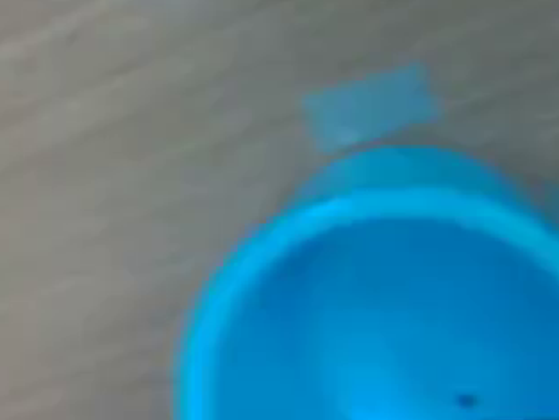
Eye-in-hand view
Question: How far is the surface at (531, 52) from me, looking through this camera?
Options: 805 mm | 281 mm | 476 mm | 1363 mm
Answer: 281 mm

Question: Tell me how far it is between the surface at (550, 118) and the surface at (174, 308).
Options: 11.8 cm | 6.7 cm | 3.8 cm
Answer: 11.8 cm

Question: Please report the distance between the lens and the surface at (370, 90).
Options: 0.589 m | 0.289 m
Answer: 0.289 m

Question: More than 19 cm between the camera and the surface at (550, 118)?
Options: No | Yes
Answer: Yes

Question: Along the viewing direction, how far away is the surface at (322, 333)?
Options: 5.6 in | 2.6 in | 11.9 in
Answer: 11.9 in

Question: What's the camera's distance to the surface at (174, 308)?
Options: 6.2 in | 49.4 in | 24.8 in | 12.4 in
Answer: 12.4 in

